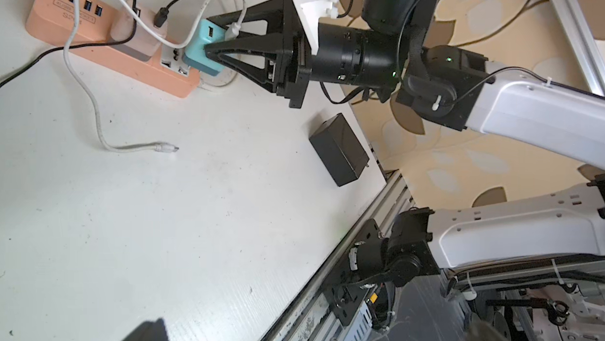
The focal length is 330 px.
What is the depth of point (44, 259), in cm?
25.8
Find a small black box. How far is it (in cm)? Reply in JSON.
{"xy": [337, 145], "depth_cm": 54.8}
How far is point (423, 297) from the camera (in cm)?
68.1
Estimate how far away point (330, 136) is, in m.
0.548
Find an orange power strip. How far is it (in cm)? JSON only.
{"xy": [49, 24], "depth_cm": 29.5}
